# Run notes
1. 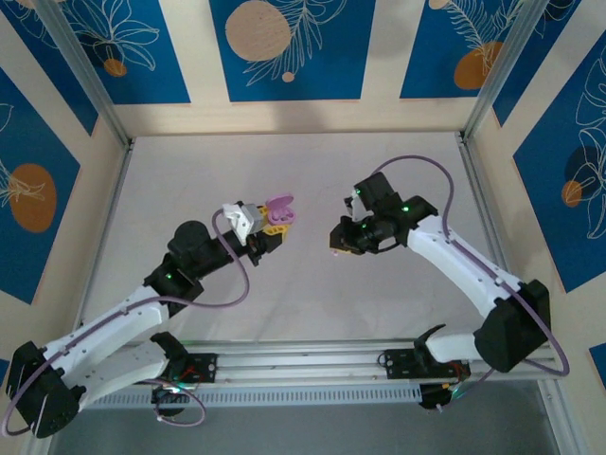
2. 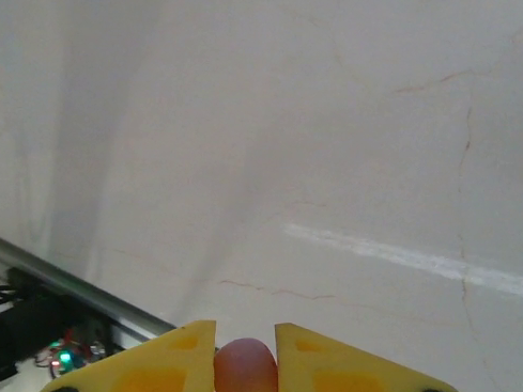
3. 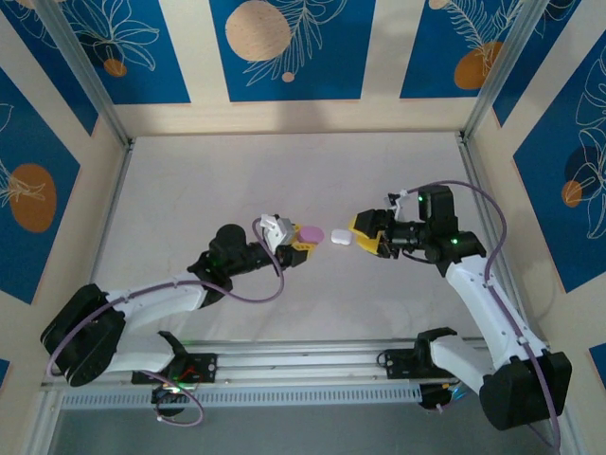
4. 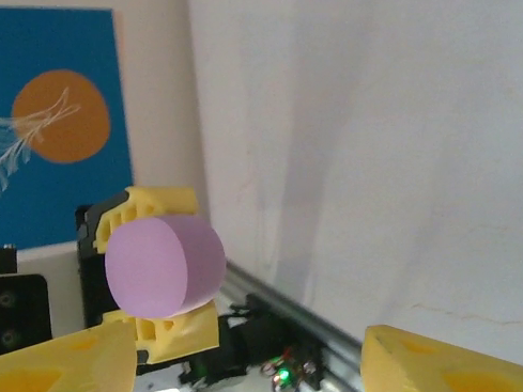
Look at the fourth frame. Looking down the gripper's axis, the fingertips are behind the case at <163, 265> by 0.059 m.
